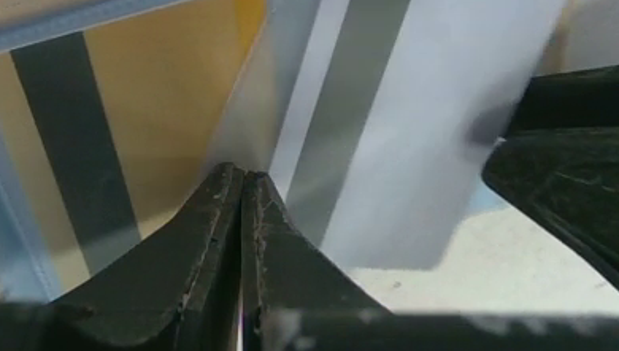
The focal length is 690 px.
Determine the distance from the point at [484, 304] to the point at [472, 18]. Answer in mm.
134
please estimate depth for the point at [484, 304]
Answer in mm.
259
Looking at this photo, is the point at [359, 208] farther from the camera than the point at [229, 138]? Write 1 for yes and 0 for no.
1
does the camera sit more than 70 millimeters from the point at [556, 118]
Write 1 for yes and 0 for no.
1
